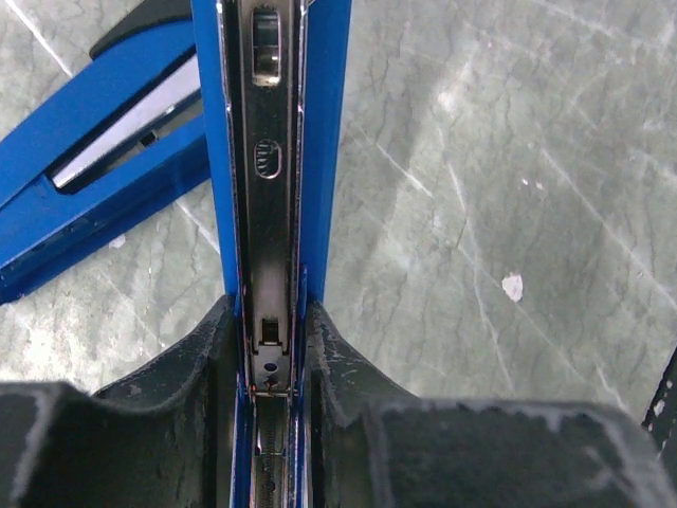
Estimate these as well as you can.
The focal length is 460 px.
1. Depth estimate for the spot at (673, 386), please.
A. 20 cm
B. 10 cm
A.
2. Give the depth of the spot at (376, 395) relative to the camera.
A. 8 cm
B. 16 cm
A.
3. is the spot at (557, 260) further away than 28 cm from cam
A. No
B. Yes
A.
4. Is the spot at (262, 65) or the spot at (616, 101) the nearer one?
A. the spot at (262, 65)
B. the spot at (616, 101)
A.
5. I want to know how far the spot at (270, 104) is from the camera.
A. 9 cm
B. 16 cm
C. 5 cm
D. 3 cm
A.
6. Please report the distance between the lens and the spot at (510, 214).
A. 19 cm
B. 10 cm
A.
